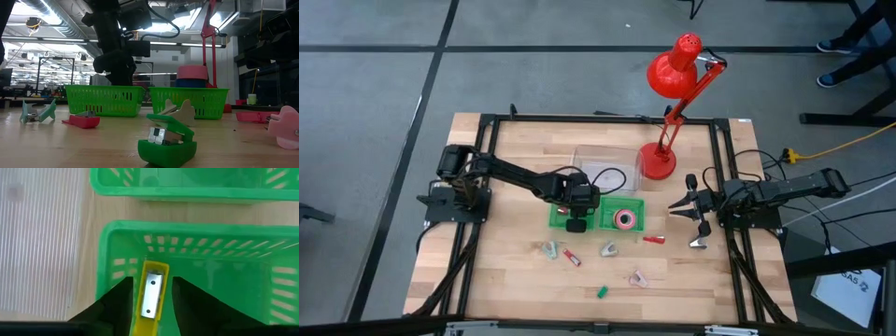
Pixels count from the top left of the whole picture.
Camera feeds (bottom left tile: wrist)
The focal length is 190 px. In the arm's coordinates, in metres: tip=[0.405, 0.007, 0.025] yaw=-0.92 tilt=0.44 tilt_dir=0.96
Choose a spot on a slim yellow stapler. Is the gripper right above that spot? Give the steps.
Slim yellow stapler: at (151, 298)
Going straight down, the gripper lands at: (153, 283)
Error right in the picture ≈ -0.001 m
Error up in the picture ≈ -0.009 m
Picture right, in the arm's axes = (cos(yaw), sin(yaw)) = (cos(-0.92), sin(-0.92)) = (0.606, -0.796)
Picture up, in the arm's axes = (-sin(yaw), cos(yaw)) = (0.796, 0.606)
Move = error right × picture right + error up × picture up = -0.001 × (0.606, -0.796) + (-0.009) × (0.796, 0.606) = (-0.008, -0.005) m
New position = tip + move = (0.405, 0.007) + (-0.008, -0.005) = (0.397, 0.002) m
Distance to move = √((-0.008)² + (-0.005)²) = 0.009 m
Lined up (within 0.02 m)? 0.009 < 0.02, so yes
